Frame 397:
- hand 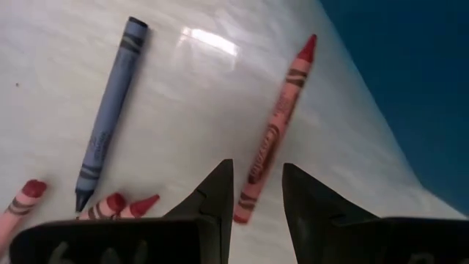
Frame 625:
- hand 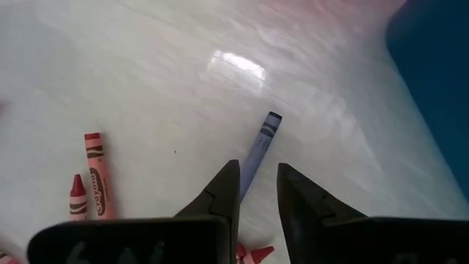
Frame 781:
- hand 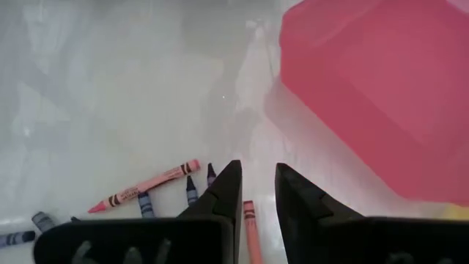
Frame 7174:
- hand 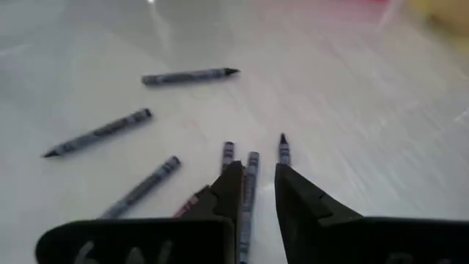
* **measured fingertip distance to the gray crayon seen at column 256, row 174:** 77 mm.
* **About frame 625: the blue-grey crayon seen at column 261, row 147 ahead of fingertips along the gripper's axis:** 32 mm.
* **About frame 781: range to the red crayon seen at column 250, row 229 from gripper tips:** 91 mm.
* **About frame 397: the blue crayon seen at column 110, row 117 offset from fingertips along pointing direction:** 7 mm.
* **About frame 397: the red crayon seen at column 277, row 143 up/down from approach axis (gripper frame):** Up by 14 mm.
